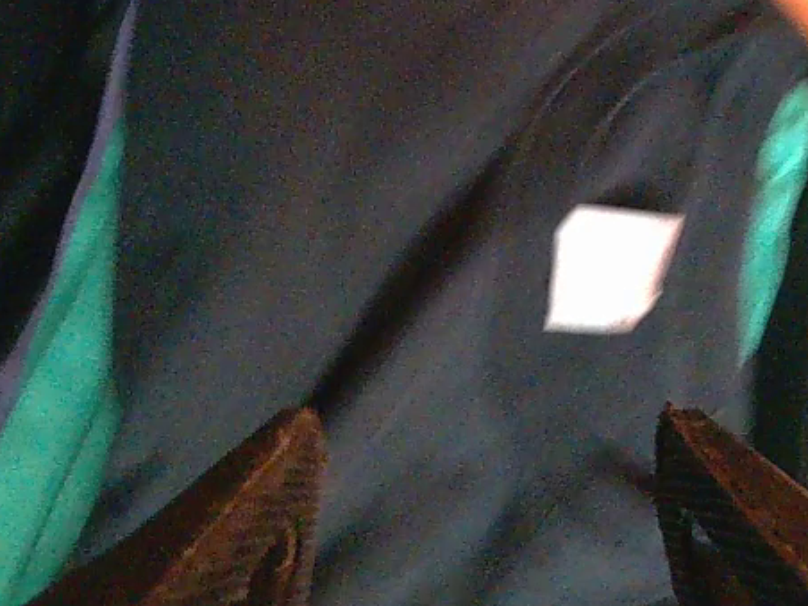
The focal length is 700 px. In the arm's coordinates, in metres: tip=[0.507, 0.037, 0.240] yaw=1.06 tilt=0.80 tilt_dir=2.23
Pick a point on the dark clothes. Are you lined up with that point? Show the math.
Dark clothes: pixel (354, 133)
Where the gripper would land if lowered vertically: (343, 416)
Gap right in the image ≈ -0.001 m
Gap up in the image ≈ 0.082 m
Image right, in the arm's axes = (cos(yaw), sin(yaw)) = (cos(1.06), sin(1.06)) = (0.489, 0.872)
Image up, in the arm's axes = (-sin(yaw), cos(yaw)) = (-0.872, 0.489)
Move = gap right × image right + gap up × image up = -0.001 × (0.489, 0.872) + 0.082 × (-0.872, 0.489) = (-0.072, 0.039) m
Target = tip + move = (0.507, 0.037) + (-0.072, 0.039) = (0.435, 0.076) m
Distance to move = √((-0.072)² + 0.039²) = 0.082 m
Lined up (within 0.02 m)? 0.082 ≥ 0.02, so no
